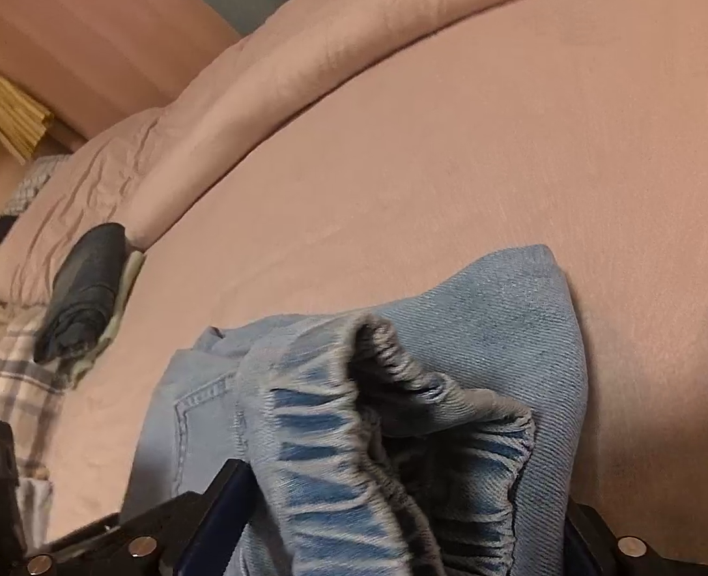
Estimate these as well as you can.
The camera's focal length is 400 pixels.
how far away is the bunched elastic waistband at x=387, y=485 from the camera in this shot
That's 7.9 cm.
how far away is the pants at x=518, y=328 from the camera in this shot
That's 11.0 cm.
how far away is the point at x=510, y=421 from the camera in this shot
That's 8.9 cm.
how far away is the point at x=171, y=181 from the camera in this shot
That's 55.2 cm.
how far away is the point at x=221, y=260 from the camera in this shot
That's 35.3 cm.
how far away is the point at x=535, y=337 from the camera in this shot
That's 10.5 cm.
